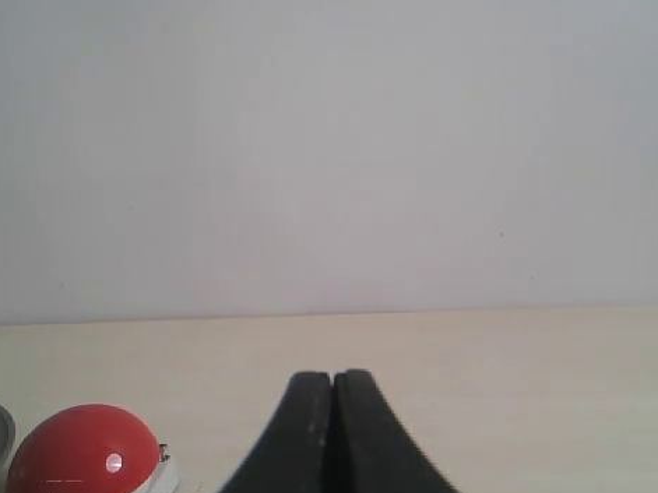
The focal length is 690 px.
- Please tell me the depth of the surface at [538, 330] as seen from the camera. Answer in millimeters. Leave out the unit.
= 649
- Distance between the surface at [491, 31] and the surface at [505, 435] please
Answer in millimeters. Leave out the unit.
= 342
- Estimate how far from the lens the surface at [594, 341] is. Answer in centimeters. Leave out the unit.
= 62.2
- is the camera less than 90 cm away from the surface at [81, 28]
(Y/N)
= Y
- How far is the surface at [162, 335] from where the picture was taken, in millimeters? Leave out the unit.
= 690
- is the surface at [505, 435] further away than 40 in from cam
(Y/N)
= N
